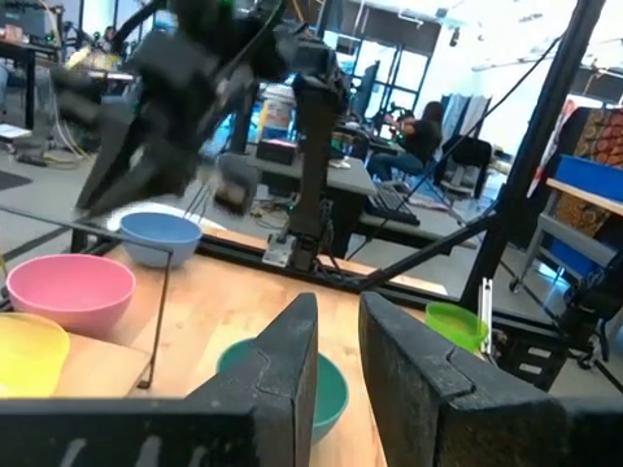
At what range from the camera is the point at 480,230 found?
2.706 ft

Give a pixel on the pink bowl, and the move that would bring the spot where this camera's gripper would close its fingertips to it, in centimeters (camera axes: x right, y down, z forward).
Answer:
(72,292), offset (-34.5, 6.3, 47.0)

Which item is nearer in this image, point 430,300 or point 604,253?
point 430,300

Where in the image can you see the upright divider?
[157, 326]

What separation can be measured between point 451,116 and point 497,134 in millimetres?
520

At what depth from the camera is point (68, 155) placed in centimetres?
386.7

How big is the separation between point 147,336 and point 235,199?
0.348 metres

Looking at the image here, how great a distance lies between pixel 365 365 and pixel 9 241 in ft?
9.051

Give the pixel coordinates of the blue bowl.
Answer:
(158, 234)

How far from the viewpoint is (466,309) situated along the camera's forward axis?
0.866 meters

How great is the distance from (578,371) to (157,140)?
2.781 metres

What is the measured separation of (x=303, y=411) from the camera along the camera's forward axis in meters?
0.069

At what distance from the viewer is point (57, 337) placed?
39.7 centimetres

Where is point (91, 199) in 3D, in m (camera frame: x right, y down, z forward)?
(-0.156, -0.024, 0.293)

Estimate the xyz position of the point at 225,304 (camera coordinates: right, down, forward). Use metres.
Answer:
(-0.148, 0.121, 0.716)

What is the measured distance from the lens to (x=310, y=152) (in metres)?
0.726

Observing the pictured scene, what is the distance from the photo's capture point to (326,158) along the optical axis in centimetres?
73.8

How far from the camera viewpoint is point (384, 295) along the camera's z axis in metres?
0.883

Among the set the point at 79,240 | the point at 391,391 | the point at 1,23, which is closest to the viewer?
the point at 391,391

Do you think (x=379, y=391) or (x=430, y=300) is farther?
(x=430, y=300)
